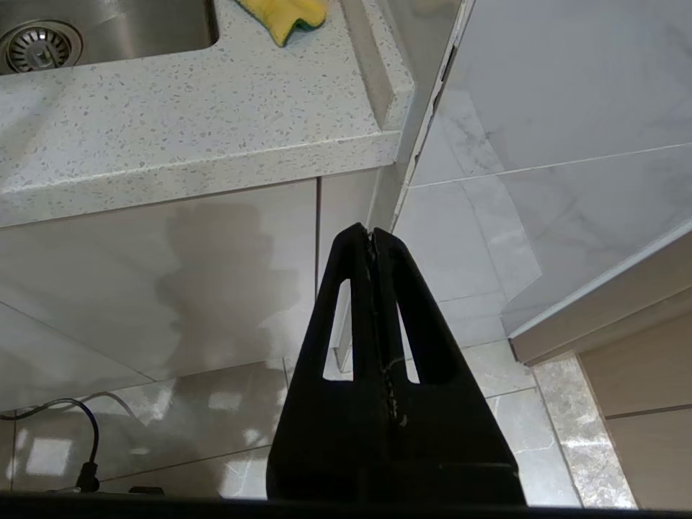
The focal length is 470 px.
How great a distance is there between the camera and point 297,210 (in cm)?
44.8

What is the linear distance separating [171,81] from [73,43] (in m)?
0.385

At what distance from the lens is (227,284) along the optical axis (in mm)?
592

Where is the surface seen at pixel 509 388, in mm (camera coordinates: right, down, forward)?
(425, 335, 1222)

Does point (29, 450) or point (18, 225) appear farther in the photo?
point (29, 450)

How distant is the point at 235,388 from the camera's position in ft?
4.006

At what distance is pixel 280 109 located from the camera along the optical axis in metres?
0.334

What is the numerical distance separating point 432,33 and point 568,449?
1217mm

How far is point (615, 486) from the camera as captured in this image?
1.169 m

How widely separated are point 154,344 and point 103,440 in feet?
1.857

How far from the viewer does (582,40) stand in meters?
0.278

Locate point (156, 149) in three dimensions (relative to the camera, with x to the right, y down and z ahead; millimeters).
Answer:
(-130, -75, 312)

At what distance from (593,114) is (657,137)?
101mm

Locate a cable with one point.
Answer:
(6, 419)

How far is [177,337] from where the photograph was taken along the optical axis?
2.543ft

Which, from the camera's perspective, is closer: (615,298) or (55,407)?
(615,298)

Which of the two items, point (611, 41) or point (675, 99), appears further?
point (675, 99)

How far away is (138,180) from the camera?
0.316 meters
